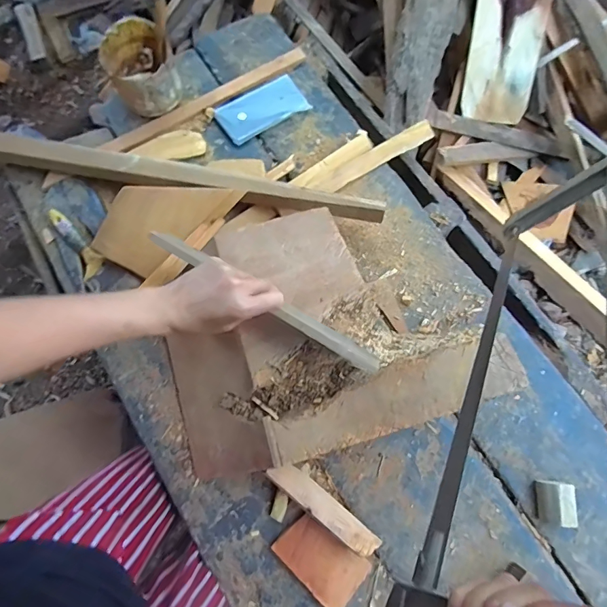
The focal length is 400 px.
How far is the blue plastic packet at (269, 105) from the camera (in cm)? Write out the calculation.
Endpoints: (222, 130), (299, 90)
Physical size ≈ 17.0 cm
Size in the image = √((299 - 222)² + (130 - 90)²) = 87 px
Distance from the camera = focal length · physical size / size in the image = 400 · 17.0 / 87 = 78.2 cm
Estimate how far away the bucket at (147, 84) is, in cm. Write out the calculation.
Endpoints: (116, 21), (168, 112)
Physical size ≈ 19.3 cm
Size in the image = √((168 - 116)² + (112 - 21)²) = 105 px
Distance from the camera = focal length · physical size / size in the image = 400 · 19.3 / 105 = 73.5 cm
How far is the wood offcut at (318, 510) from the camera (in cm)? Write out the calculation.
Endpoints: (275, 467), (373, 552)
Physical size ≈ 19.7 cm
Size in the image = √((373 - 275)² + (552 - 467)²) = 130 px
Distance from the camera = focal length · physical size / size in the image = 400 · 19.7 / 130 = 60.6 cm
